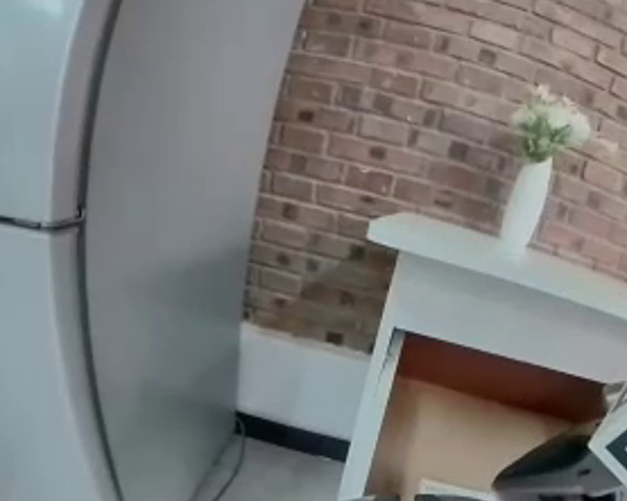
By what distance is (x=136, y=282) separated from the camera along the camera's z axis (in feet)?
1.615

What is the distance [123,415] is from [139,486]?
16.3cm

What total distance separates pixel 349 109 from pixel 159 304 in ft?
1.957

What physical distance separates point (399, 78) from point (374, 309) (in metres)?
0.576

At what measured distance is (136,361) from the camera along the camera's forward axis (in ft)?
1.674

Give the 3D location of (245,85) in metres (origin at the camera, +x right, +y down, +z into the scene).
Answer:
(-0.134, -0.310, 0.657)

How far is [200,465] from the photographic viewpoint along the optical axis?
76.3 cm

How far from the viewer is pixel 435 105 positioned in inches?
30.39

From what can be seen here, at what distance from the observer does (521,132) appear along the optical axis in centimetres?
62.4

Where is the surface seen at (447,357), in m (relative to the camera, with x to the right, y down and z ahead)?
(0.165, 0.131, 0.390)

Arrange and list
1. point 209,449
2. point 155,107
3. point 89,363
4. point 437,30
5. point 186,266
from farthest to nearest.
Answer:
1. point 209,449
2. point 437,30
3. point 186,266
4. point 155,107
5. point 89,363

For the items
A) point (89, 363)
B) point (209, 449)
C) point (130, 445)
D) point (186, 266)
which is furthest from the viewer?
point (209, 449)

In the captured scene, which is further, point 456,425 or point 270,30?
point 270,30

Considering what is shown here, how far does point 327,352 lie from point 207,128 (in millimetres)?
611

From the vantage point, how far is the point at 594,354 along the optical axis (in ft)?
0.791

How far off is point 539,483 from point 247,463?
0.907 m

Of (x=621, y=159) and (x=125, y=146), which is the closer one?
(x=125, y=146)

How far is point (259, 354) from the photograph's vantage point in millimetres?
958

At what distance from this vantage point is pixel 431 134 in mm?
784

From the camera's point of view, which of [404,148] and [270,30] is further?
[404,148]

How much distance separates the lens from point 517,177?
2.201 ft

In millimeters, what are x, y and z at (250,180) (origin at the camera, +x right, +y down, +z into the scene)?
(-141, -155, 792)

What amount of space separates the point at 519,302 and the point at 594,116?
2.444 ft
